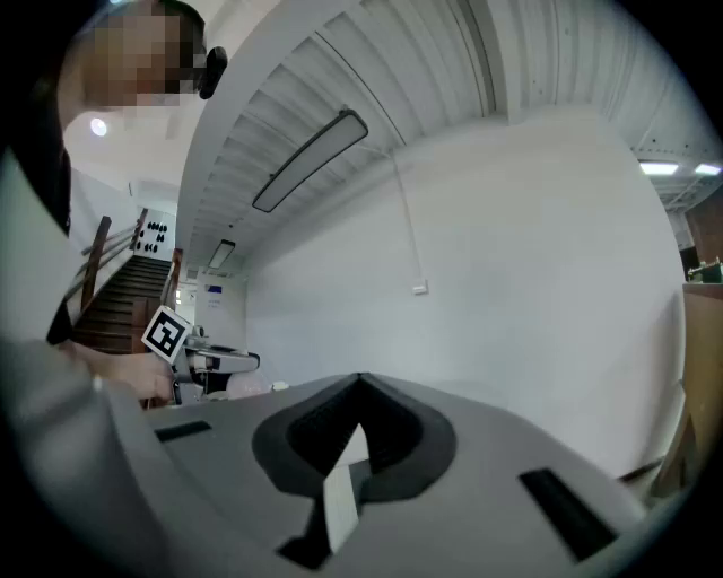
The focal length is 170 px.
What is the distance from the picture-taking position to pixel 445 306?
93.0 cm

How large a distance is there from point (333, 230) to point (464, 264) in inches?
45.39

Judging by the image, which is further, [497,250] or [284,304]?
[284,304]

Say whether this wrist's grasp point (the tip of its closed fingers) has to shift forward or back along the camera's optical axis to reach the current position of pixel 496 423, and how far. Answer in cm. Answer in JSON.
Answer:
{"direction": "back", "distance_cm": 6.0}

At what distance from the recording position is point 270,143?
1.063 m

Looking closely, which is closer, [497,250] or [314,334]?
[497,250]

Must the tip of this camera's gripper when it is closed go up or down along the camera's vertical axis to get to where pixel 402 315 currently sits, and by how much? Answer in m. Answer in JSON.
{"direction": "down", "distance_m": 0.125}

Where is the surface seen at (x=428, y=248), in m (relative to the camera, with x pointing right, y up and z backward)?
(0.417, 0.247, -1.029)

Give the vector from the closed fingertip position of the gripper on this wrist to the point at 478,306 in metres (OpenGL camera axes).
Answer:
(0.638, -0.049, -0.721)

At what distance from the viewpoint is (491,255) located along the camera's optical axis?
31.96 inches

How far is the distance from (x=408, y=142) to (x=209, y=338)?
3414 millimetres

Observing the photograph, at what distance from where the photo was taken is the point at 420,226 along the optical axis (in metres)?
1.077

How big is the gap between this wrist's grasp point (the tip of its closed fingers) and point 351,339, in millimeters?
1217

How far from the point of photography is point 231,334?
227.0 centimetres

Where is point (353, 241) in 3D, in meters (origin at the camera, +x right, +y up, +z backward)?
(-0.082, 0.391, -1.393)

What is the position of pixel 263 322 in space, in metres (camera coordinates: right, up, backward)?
(-1.348, -0.470, -2.116)

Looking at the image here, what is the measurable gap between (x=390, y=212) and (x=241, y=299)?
273.3cm

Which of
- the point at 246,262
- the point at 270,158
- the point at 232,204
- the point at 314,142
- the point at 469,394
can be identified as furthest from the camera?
the point at 246,262

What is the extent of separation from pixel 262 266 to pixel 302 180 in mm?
1684

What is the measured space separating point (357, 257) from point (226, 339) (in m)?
2.475

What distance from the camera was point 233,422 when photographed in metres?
0.048

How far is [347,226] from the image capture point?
1458 millimetres

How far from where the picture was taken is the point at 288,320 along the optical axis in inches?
69.83

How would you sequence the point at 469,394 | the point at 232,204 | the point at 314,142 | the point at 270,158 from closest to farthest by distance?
the point at 469,394 → the point at 314,142 → the point at 270,158 → the point at 232,204

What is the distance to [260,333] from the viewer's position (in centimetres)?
214.3

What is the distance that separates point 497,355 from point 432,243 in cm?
75.2

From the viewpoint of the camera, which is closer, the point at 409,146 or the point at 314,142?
the point at 314,142
